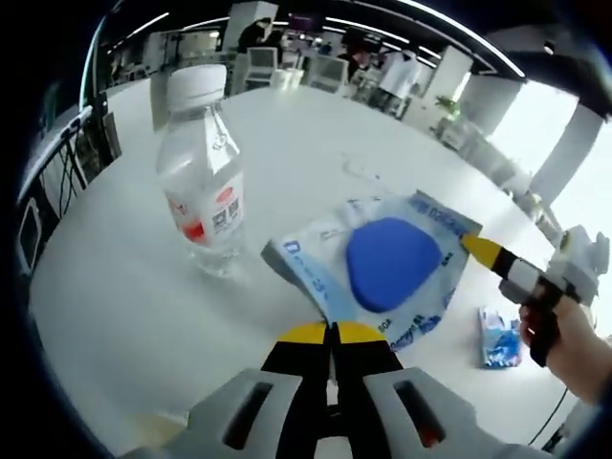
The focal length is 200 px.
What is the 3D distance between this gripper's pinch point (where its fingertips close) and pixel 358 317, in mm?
25

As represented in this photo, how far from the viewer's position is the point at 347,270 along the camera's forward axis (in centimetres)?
14.5

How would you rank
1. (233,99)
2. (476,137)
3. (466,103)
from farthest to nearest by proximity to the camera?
(466,103) → (476,137) → (233,99)

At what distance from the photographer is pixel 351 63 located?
1.843 metres

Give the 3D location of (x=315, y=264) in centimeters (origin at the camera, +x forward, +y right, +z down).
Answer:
(13.3, -0.7, 1.9)

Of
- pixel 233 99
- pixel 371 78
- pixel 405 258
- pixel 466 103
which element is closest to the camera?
pixel 405 258

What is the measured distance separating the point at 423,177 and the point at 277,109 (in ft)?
1.402

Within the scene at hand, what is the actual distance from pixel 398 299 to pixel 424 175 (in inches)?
16.38

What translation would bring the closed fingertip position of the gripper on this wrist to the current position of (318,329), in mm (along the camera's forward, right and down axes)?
(-26, -1, -1)

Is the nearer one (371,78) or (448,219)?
(448,219)

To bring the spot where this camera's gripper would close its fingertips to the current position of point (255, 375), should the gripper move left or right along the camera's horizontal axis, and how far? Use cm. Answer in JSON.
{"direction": "left", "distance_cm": 2.4}

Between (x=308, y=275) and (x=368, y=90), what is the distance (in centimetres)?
291.4

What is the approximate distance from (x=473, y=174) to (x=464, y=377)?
2.635 feet

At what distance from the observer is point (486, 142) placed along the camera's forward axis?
0.982m

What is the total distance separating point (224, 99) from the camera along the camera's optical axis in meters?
0.467

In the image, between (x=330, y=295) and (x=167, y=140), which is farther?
(x=330, y=295)

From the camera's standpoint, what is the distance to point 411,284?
0.151 meters

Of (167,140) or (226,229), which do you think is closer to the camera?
(167,140)

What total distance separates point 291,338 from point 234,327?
0.100 metres

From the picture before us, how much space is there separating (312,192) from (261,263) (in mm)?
136

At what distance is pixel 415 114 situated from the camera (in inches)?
90.55

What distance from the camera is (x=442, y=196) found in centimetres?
41.6

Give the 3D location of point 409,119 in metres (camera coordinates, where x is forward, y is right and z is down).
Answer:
(2.377, 1.196, -1.664)

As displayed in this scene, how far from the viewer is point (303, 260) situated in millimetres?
130

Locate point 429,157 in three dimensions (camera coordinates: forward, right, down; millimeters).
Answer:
(563, 337, -254)

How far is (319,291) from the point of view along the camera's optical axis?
122 mm

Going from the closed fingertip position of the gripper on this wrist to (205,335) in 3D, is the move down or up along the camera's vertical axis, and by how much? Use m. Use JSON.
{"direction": "down", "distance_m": 0.040}
